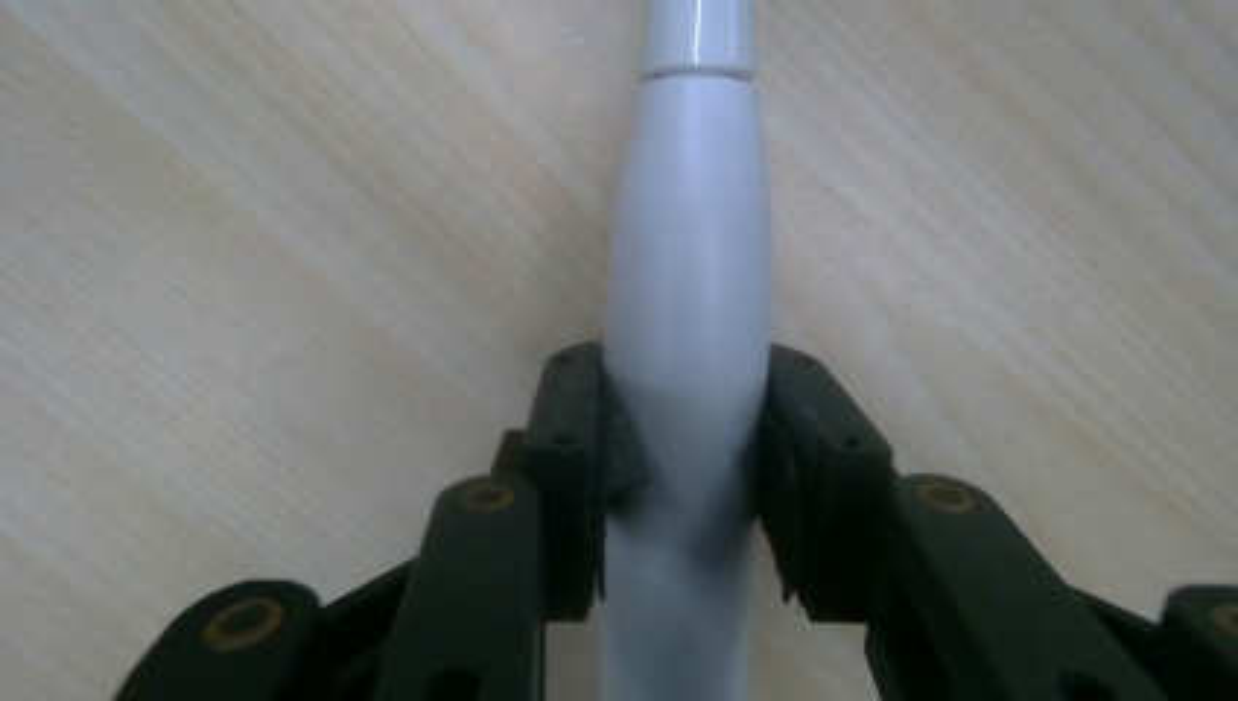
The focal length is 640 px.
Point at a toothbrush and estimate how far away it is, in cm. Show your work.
Location: (684, 351)
Edges: (605, 349), (765, 352)
Size in the image = √((765 − 605)² + (352 − 349)²) = 160 px
True size ≈ 2.3 cm
Distance = focal length × true size / size in the image = 640 × 2.3 / 160 = 9.2 cm
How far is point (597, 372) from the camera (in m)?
0.093
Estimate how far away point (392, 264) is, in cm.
11.7
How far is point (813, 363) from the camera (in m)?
0.095
